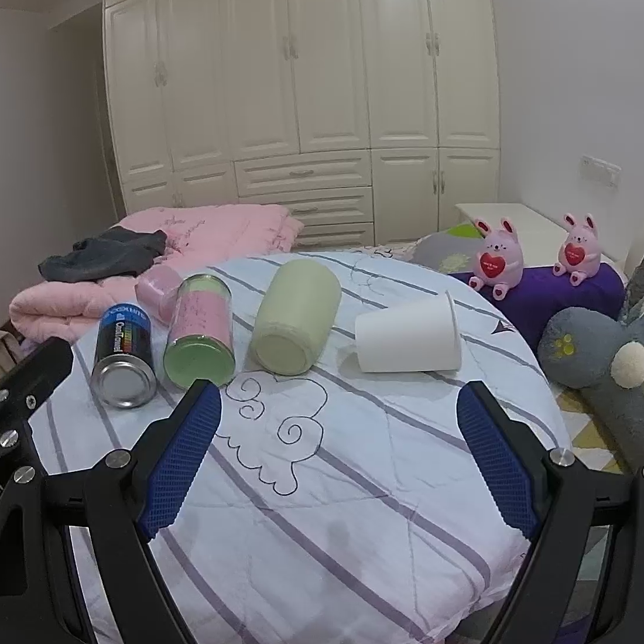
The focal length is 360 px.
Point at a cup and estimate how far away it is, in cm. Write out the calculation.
Location: (417, 335)
Edge pixels: (355, 343), (458, 329)
Size in pixels = sqrt((458 - 355)^2 + (343 - 329)^2) = 104 px
Actual size: about 8.6 cm
Depth = focal length * actual size / size in pixels = 360 * 8.6 / 104 = 29.8 cm
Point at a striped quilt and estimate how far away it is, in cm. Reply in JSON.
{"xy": [338, 517], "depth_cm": 19.6}
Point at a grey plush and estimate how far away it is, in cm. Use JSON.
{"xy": [582, 364], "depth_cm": 61.2}
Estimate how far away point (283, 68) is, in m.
1.696
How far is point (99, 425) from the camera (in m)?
0.263
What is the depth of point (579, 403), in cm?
62.8
